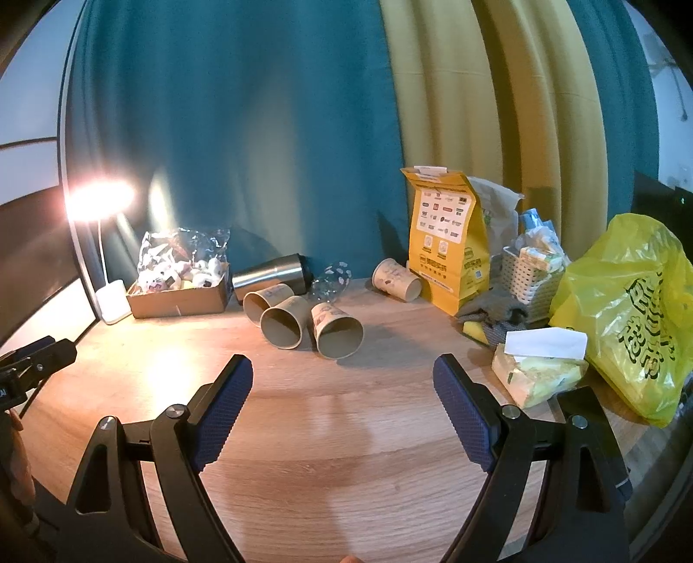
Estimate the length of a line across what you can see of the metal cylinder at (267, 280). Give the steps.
True size ≈ 16.4 cm
Opposite edges: (233, 289), (309, 271)
Apparent size = √((309 - 233)² + (289 - 271)²) = 78 px
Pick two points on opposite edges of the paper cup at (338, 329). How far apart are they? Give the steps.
True size ≈ 8.0 cm
Opposite edges: (334, 306), (343, 357)
Apparent size = √((343 - 334)² + (357 - 306)²) = 52 px
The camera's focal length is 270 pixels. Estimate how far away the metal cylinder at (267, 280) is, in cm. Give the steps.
Distance from the camera = focal length × true size / apparent size = 270 × 16.4 / 78 = 56.8 cm
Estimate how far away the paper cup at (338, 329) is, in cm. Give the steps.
Distance from the camera = focal length × true size / apparent size = 270 × 8.0 / 52 = 41.5 cm
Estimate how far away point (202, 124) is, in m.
0.442
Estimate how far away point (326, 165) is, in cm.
52.9
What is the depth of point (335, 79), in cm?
43.9
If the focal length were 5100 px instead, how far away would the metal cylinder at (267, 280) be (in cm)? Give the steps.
Distance from the camera = focal length × true size / apparent size = 5100 × 16.4 / 78 = 1072.3 cm
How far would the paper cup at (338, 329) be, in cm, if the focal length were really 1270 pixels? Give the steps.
Distance from the camera = focal length × true size / apparent size = 1270 × 8.0 / 52 = 195.4 cm
